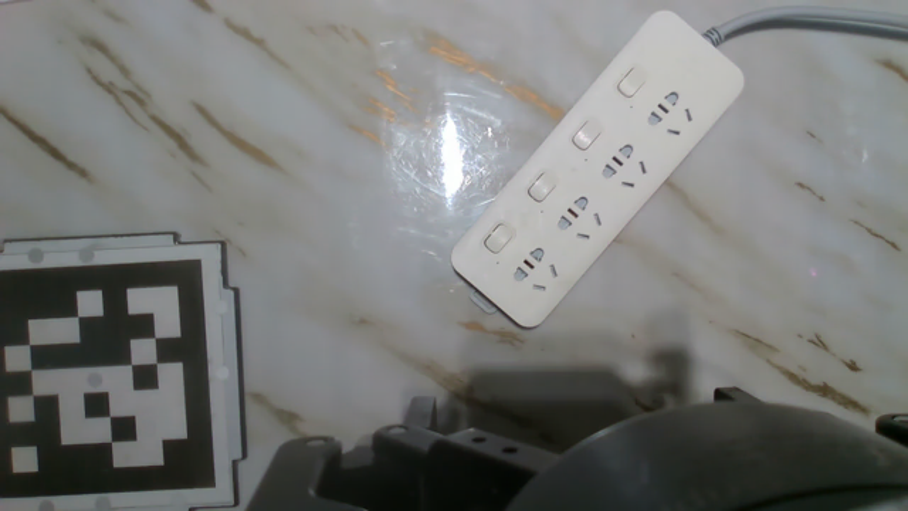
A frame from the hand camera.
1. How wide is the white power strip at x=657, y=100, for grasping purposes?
0.071 meters
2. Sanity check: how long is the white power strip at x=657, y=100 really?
0.206 meters
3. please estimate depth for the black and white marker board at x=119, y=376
0.426 meters
